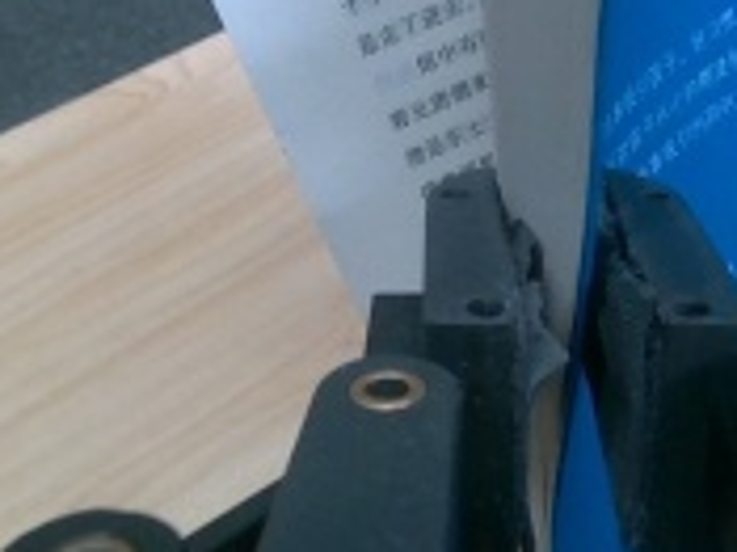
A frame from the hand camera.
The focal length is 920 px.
Q: i need the depth for the spot at pixel (625, 263)
Roughly is fine.
A: ~86 millimetres.
Q: What's the depth to the spot at pixel (680, 385)? Roughly is fine.
A: ~75 millimetres.
Q: How far apart are the spot at pixel (680, 385) and the spot at pixel (149, 431) in real space, point to point? Roughly is fine.
A: ~303 millimetres.
Q: Estimate how far from the lens the spot at pixel (574, 200) is. Roughly is fine.
A: ~91 millimetres.
Q: In this image, is the spot at pixel (448, 250) over 50 millimetres away from the camera?
A: Yes.
